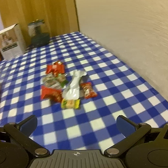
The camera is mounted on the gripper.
The white packet at 73,86 vs the surface at 30,34: is the first one farther from the camera? True or false?
Answer:
False
The yellow-green candy at 70,104 vs the surface at 96,4: is the first one farther from the camera? True or false?
Answer:
False
The surface at 15,116 vs the surface at 89,36: is the first one farther from the camera? True or false?
Answer:
False
The surface at 158,37 vs the surface at 66,62: is the first one farther from the camera? True or false?
Answer:
False
depth of the surface at 105,56
Answer:
Approximately 49.4 cm.
From the surface at 96,4, how far is the white packet at 73,86?
Answer:
approx 40.5 cm
How far do you reckon the yellow-green candy at 70,104 is from the surface at 15,116?
Answer:
It comes to 16.4 cm.
